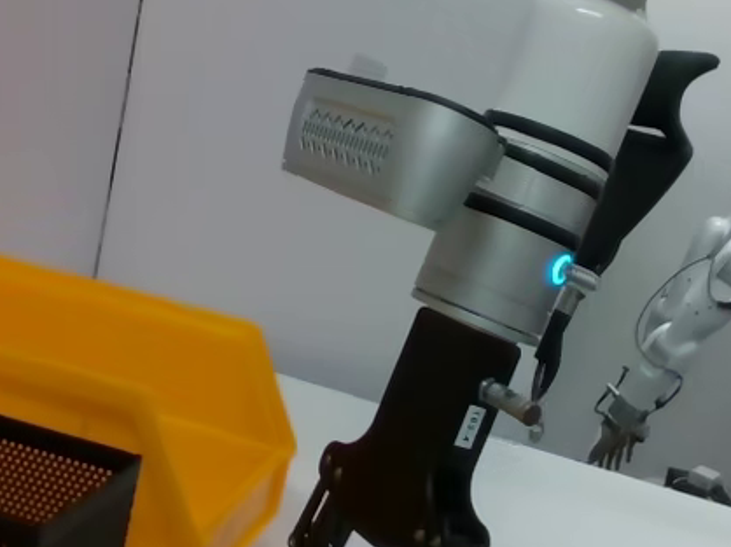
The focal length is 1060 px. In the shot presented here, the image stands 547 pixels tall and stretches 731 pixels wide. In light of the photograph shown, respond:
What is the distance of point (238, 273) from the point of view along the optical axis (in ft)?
3.08

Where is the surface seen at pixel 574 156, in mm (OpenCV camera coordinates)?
(80, -45, 406)

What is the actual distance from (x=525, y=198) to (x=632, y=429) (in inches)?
69.27

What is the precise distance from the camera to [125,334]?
566 millimetres

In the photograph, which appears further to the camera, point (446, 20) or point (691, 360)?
point (691, 360)

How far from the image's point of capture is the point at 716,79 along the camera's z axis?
2.54m

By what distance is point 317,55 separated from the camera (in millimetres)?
898

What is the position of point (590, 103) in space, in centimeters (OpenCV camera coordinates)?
(8.6, -6.5, 40.8)

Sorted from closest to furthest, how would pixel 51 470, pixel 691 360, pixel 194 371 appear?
1. pixel 51 470
2. pixel 194 371
3. pixel 691 360

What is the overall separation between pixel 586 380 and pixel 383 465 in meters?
2.37

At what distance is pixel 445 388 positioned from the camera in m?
0.41

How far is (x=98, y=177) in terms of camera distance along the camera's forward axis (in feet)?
3.01

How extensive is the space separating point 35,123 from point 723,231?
1733 millimetres

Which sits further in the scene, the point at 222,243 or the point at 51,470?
the point at 222,243

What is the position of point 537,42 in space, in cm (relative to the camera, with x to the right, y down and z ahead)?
(6.7, -9.1, 41.7)

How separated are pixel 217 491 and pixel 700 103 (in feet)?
7.38

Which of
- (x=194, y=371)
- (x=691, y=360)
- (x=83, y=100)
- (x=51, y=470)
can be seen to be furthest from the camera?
(x=691, y=360)

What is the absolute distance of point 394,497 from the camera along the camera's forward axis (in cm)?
41.4

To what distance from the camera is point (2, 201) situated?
0.76 metres

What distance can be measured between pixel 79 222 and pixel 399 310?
0.28 metres

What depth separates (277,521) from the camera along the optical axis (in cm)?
61.6

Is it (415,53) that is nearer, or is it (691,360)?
(415,53)

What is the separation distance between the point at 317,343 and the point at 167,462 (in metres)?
0.51
